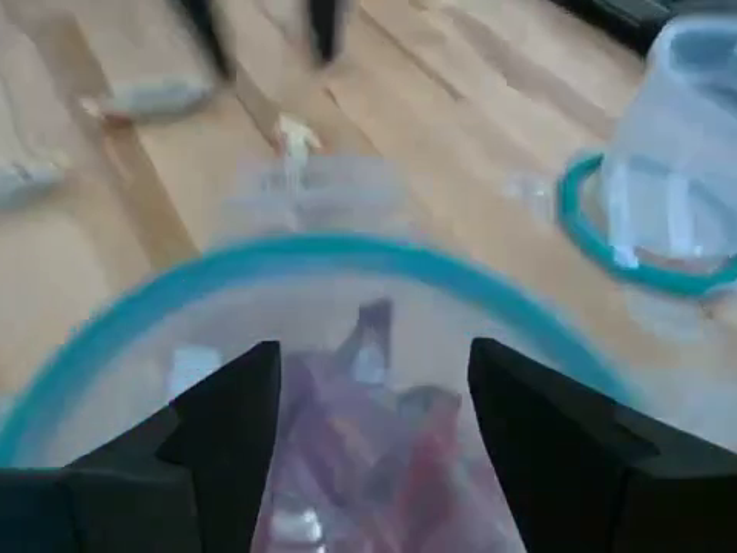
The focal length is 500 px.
measured depth of pixel (x=462, y=48):
386 mm.
pixel (x=46, y=257) camera range:
223 mm.
deeper of pixel (x=660, y=315) and pixel (x=590, y=115):
Pixel (x=590, y=115).
pixel (x=2, y=220) depth from viewpoint:
232 mm.
camera range to pixel (x=287, y=86):
328 mm.
camera range to pixel (x=19, y=68):
308 mm.
